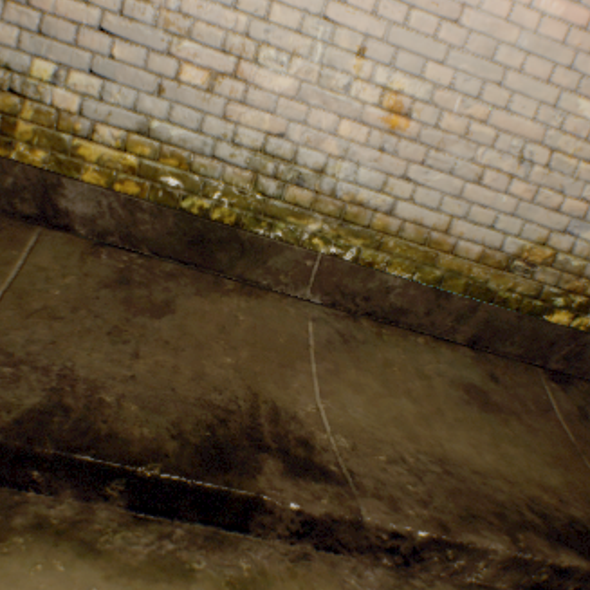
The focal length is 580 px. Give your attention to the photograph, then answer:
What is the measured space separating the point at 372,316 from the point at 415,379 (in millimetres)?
440

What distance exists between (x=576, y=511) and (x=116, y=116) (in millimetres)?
2471

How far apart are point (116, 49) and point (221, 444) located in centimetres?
186

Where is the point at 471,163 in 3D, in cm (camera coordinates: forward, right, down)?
(298, 87, -65)

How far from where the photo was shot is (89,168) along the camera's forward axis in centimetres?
264

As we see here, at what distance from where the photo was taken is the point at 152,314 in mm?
2301

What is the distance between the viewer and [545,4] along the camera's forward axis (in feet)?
9.48

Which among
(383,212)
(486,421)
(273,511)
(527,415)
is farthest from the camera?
(383,212)

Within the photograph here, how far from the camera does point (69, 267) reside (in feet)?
7.66

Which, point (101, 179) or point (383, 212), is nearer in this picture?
point (101, 179)

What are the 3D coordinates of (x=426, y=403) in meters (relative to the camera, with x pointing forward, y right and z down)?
(2.49, 0.55, 0.47)

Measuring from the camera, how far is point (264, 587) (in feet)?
4.34

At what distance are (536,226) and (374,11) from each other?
1.35 meters

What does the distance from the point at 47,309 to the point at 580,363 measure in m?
2.70

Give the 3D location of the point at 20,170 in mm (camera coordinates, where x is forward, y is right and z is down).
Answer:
(2488, -1211, -543)

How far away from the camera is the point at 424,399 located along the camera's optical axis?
251 cm

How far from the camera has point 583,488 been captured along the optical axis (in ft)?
7.60

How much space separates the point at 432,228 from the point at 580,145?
0.86 m

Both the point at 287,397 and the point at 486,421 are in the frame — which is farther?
the point at 486,421

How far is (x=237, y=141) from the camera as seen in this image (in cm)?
274

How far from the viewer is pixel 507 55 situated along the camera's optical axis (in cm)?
291

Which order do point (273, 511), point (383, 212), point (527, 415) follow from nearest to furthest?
1. point (273, 511)
2. point (527, 415)
3. point (383, 212)
